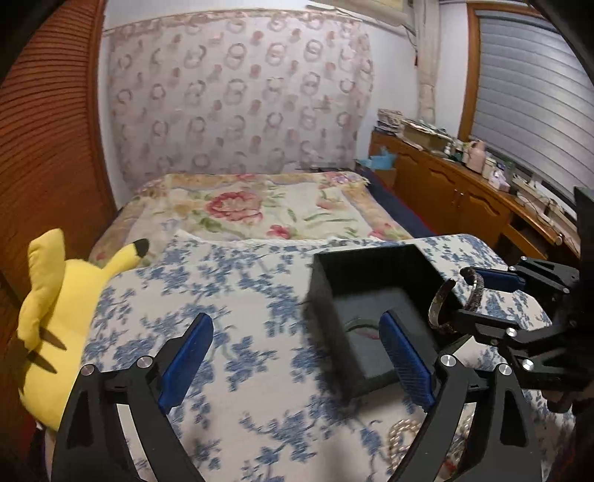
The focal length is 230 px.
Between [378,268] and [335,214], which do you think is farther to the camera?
[335,214]

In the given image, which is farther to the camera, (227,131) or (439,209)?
(227,131)

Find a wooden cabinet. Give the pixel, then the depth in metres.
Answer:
[463,192], 1.155 metres

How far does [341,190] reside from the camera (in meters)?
1.187

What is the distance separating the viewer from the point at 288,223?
902 millimetres

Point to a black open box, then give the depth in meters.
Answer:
[371,267], 0.242 meters

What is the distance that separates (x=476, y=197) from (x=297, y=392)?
4.904 feet

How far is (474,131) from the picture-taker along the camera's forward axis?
1.270m

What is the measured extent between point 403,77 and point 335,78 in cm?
78.7

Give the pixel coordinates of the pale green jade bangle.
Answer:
(353,326)

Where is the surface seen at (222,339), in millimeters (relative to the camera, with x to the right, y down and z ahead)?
(-71, 84, 200)

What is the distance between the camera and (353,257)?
8.99 inches

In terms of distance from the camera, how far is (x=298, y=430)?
0.454 feet

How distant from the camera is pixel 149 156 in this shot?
1529mm

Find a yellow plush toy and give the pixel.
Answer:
(55,297)

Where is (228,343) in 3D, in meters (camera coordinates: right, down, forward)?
(-0.065, 0.087, 0.197)

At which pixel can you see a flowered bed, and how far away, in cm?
(260, 211), 96.0 cm

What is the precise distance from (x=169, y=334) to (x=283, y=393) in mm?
126

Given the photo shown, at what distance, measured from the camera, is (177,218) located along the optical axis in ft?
2.817

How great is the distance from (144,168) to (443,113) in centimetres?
270.0

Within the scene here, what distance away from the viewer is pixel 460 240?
0.376m

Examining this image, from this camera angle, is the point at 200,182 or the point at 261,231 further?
the point at 200,182
